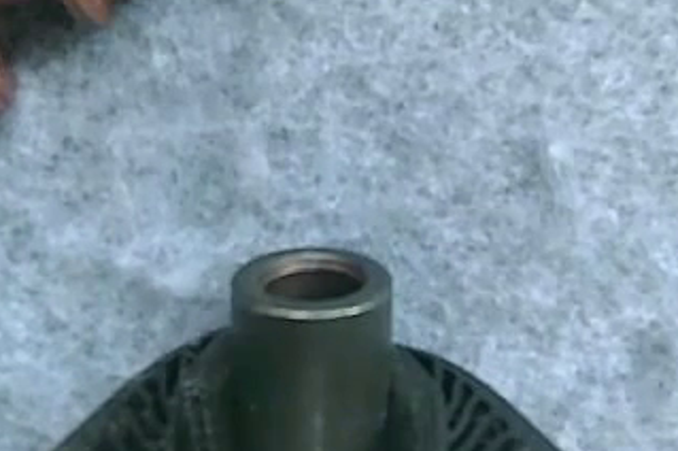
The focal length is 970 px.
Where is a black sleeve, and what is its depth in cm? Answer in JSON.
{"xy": [309, 398], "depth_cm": 10.5}
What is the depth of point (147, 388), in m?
0.108
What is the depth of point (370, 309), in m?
0.105
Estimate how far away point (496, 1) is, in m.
0.133
